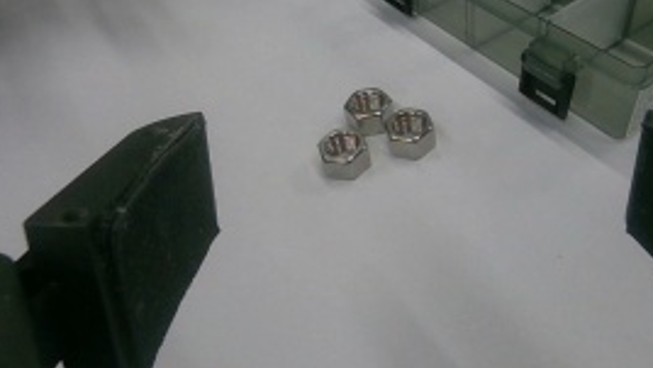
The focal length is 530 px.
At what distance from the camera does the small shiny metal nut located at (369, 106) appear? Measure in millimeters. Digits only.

261

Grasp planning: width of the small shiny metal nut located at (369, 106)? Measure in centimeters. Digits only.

2.2

